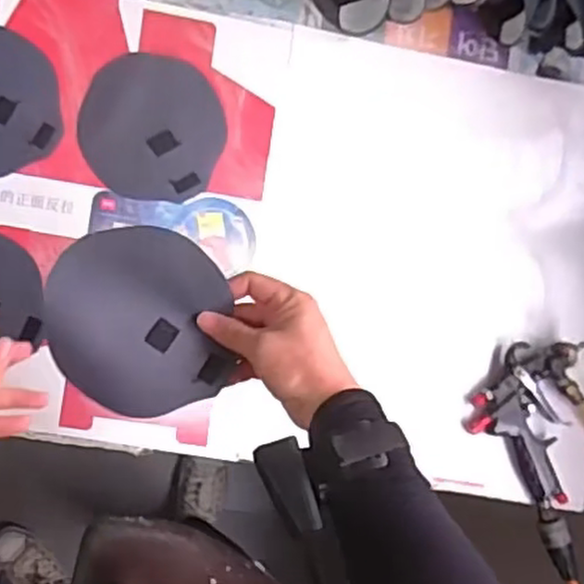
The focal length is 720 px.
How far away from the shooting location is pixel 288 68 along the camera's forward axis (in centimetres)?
85.0

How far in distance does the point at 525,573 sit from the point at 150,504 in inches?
35.64

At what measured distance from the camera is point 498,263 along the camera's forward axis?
877mm

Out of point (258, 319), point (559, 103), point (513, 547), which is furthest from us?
point (559, 103)

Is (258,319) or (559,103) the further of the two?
(559,103)

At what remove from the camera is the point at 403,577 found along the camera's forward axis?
470 millimetres

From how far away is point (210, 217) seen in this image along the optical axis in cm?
77.9

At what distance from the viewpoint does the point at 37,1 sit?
77.6 centimetres

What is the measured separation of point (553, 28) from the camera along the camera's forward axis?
0.91m

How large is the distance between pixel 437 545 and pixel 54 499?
1.16m

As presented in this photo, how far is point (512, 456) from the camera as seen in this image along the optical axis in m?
0.83

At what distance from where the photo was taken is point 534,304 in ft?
2.83

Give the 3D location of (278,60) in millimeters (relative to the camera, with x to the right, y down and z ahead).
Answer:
(-23, -246, 844)

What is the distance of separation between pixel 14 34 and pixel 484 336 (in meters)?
0.60

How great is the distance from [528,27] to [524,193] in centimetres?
18.0

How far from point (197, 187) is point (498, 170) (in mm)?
338

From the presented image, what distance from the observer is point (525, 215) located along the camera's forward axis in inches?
34.67

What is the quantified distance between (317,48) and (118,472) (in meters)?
1.00

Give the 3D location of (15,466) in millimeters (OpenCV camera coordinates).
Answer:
(-573, 362, 1390)

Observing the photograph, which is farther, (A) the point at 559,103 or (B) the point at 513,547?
(A) the point at 559,103

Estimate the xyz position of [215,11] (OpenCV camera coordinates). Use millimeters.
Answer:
(-90, -298, 834)

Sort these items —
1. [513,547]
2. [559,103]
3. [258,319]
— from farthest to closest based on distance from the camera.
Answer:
[559,103]
[513,547]
[258,319]
